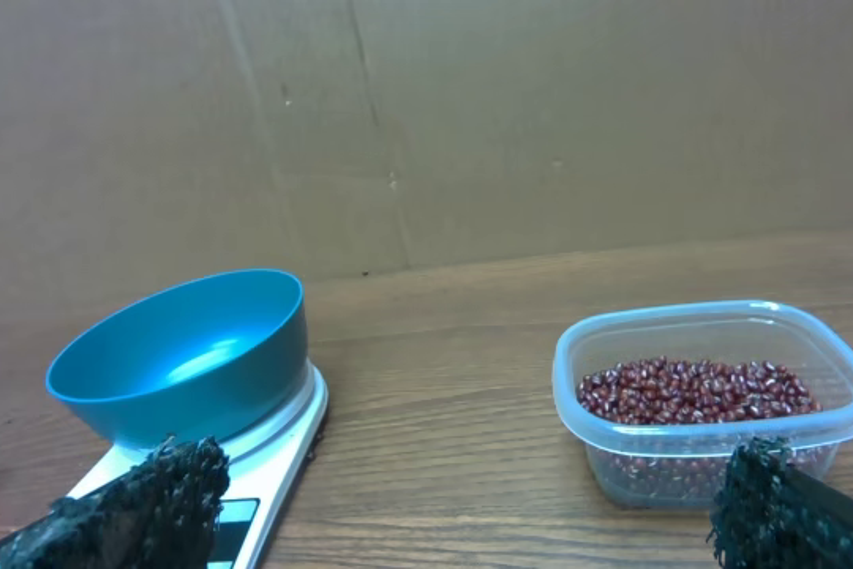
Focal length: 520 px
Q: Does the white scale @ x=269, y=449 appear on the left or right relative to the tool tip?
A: Left
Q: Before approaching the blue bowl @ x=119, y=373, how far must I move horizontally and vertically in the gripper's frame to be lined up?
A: Left 27.3 cm; down 15.1 cm
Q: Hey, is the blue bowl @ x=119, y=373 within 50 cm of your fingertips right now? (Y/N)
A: Y
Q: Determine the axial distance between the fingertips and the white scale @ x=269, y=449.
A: 19.5 cm
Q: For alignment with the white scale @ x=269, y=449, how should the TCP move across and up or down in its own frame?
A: Left 14.3 cm; down 17.6 cm
